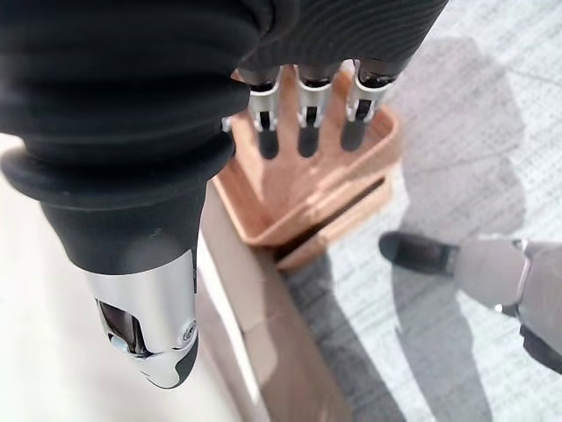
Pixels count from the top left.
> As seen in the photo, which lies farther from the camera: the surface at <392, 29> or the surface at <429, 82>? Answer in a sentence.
Of the surface at <392, 29> and the surface at <429, 82>, the more distant from the viewpoint is the surface at <429, 82>.
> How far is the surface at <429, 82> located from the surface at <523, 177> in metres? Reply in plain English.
Straight-line distance, the surface at <429, 82> to the surface at <523, 177>: 0.287 m.
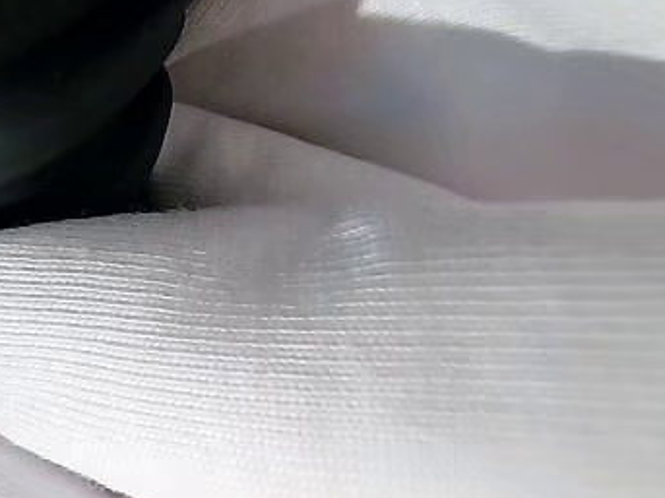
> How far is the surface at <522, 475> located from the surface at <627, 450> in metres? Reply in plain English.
Straight-line distance, the surface at <522, 475> to the surface at <627, 450>: 0.013 m.
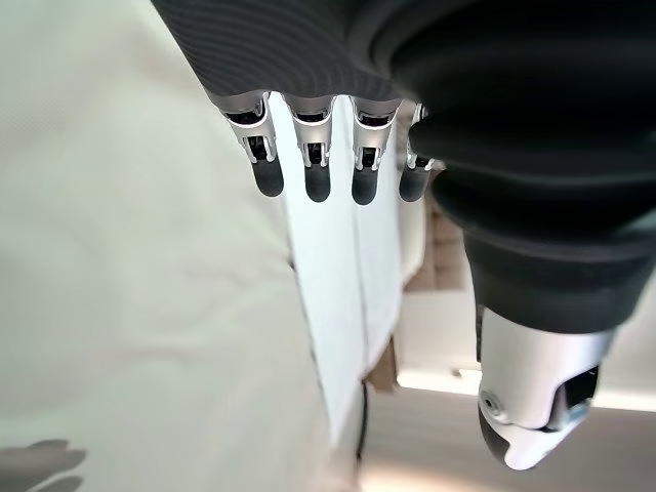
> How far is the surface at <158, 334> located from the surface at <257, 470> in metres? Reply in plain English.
Straight-line distance, the surface at <158, 334> to the surface at <257, 470>: 0.320 m.
